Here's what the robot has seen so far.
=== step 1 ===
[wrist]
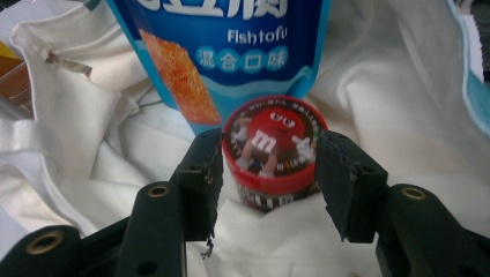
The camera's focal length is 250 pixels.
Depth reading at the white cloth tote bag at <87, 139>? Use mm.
211 millimetres
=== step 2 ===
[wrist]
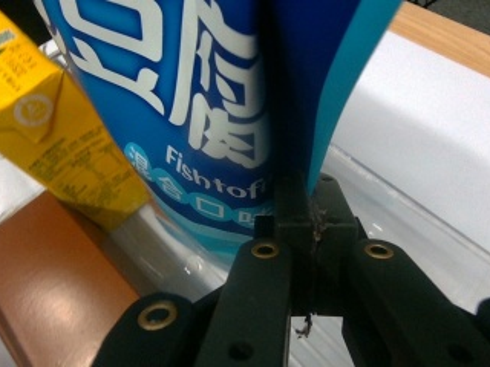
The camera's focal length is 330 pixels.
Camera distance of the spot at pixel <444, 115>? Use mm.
239 millimetres
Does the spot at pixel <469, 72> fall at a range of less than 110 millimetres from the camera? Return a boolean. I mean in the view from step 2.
false
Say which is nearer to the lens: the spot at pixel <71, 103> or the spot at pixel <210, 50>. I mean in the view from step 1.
the spot at pixel <210, 50>
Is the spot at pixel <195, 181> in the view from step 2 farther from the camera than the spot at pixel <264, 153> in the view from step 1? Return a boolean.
false
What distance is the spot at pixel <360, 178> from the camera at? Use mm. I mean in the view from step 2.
222 millimetres
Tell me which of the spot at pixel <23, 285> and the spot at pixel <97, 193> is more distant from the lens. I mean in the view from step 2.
the spot at pixel <97, 193>
